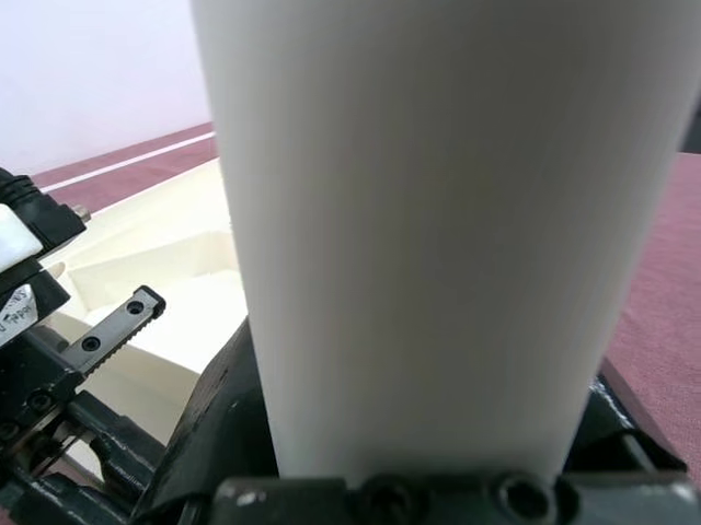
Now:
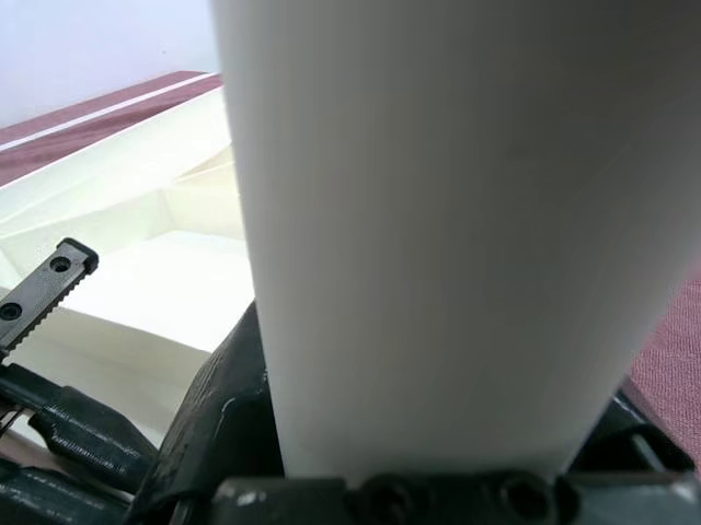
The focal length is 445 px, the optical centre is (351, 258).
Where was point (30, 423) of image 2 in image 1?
[91, 446]
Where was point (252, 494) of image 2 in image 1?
on the gripper
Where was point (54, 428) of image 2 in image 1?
[110, 453]
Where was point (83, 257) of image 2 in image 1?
[154, 303]
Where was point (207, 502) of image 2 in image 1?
on the gripper
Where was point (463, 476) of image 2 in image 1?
on the gripper
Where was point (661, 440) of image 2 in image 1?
on the gripper
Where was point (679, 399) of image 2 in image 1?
out of view
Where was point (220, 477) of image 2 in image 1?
on the gripper
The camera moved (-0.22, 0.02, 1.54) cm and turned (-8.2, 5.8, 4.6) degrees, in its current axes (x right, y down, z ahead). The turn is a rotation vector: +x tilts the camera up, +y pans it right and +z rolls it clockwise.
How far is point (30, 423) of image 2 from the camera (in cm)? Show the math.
In image 1: (91, 446)
Lens distortion: small
With the camera's turn undone = (91, 446) rotated by (8.2, -5.8, -4.6) degrees = (57, 406)
Parallax in x = 57 - 30 = 27 px
Pixels from centre = 57 - 351 = -294 px
Depth = (focal length * move right - pixels from centre * move ahead) / parallax = (445 * (-0.22) - (-294) * 1.54) / 27 = (-97.9 - (-452.76)) / 27 = 354.86 / 27 = 13.1 cm
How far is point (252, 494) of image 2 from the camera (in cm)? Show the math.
In image 1: it moves with the camera, so can't triangulate
Depth ≈ 5.4 cm
